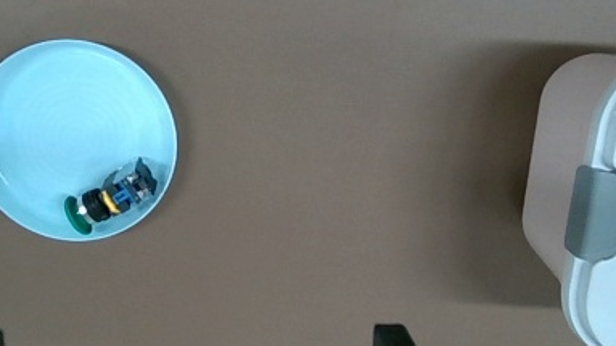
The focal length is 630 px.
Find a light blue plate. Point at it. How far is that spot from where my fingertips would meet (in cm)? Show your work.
Where the fingertips would meet: pixel (194, 339), depth ≈ 16.4 cm
Light blue plate: pixel (65, 111), depth ≈ 56.8 cm
Forward = object depth − fingertip depth = 56.8 − 16.4 = 40.4 cm
Right of the fingertips ≈ -14.3 cm
Down from the fingertips ≈ -5.5 cm
Distance = √(forward² + right² + down²) = √(40.4² + (-14.3)² + (-5.5)²) = 43.2 cm
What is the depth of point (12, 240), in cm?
59.4
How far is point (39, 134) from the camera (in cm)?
57.2
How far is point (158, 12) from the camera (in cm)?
54.8
